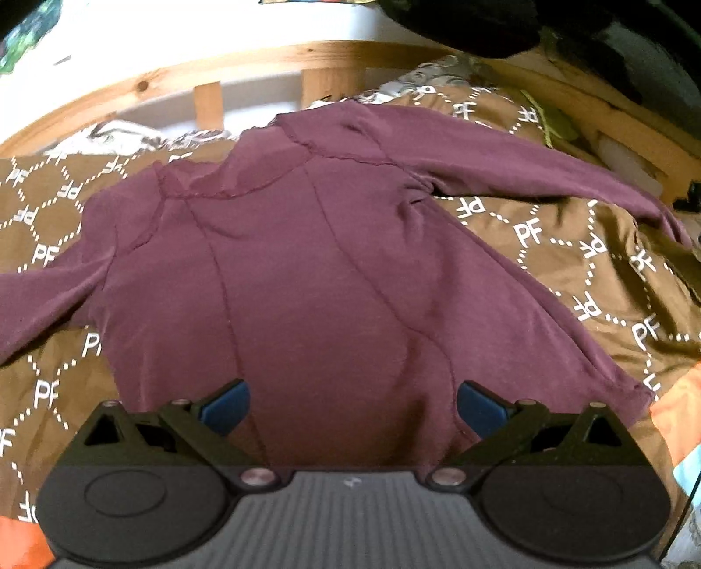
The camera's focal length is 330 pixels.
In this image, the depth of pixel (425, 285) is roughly 26.3 centimeters.
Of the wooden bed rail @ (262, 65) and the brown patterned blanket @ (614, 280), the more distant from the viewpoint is the wooden bed rail.
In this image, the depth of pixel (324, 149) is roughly 34.3 centimeters.
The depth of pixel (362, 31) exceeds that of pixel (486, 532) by 42.0 centimeters.
